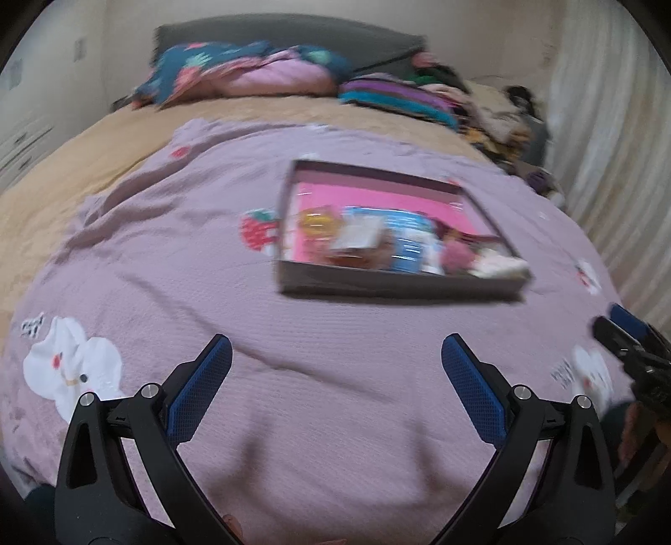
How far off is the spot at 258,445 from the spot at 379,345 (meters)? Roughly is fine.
About 0.12 metres.

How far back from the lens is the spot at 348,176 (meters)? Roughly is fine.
About 0.39 metres.

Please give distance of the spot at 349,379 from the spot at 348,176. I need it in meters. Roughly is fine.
About 0.31 metres.

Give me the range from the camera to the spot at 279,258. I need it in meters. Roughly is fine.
About 0.22 metres.

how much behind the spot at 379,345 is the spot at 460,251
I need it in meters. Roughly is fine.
About 0.05 metres.

